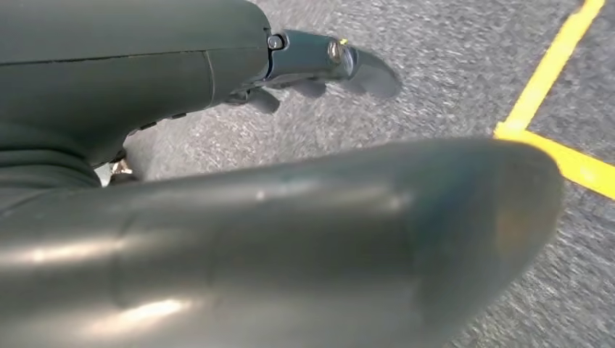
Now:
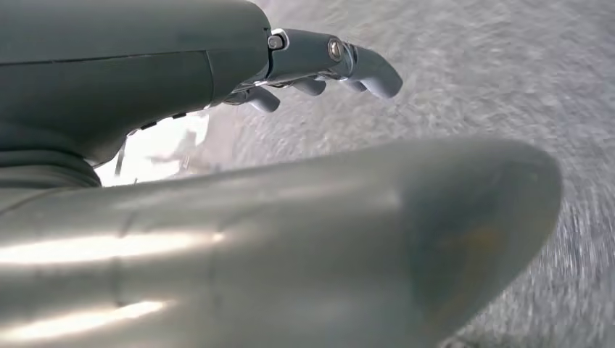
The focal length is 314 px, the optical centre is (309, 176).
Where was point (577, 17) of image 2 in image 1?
[398, 113]
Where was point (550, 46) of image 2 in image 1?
[390, 132]
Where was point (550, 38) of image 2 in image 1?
[388, 127]
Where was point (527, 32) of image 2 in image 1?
[374, 125]
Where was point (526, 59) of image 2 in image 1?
[379, 143]
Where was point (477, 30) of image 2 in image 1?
[343, 127]
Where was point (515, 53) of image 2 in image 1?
[370, 139]
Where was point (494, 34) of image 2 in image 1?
[354, 129]
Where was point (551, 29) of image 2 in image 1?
[387, 121]
